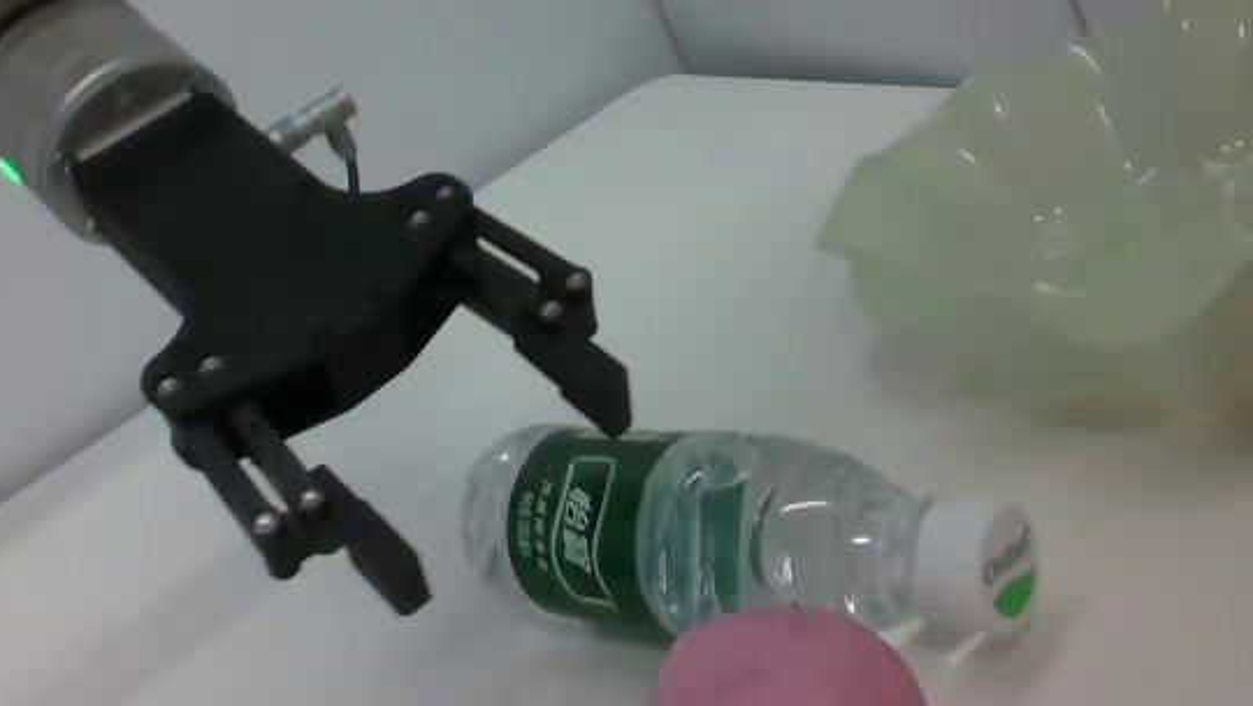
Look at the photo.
With the camera turning rightward, would whatever is at the centre of the current view leave the shot later or earlier than the white cap located at column 978, row 546?
1. earlier 2. later
Answer: 1
Suppose the image is mirrored across its horizontal midline. Is the white cap located at column 978, row 546 then right or left of centre?
1. right 2. left
Answer: 1
